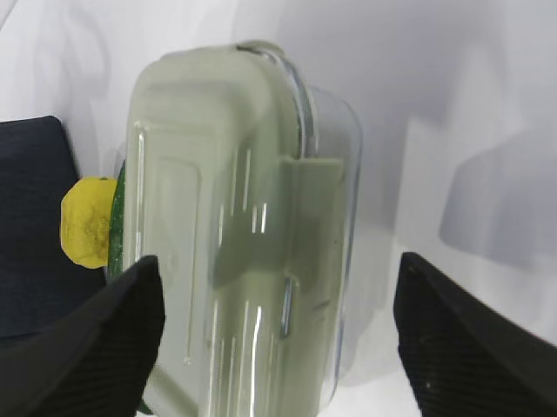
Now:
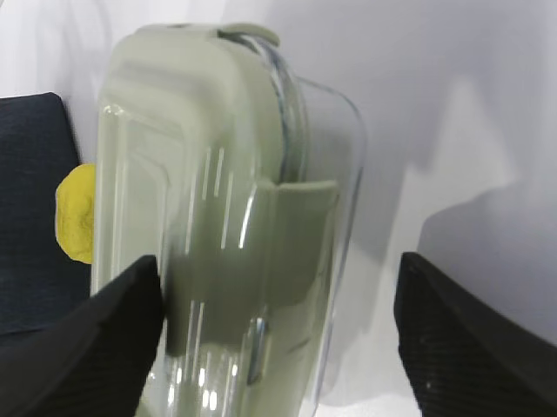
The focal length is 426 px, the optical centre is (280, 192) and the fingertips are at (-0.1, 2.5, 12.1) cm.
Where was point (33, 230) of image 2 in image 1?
[38, 239]
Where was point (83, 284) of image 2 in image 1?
[92, 285]
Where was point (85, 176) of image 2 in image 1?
[90, 188]
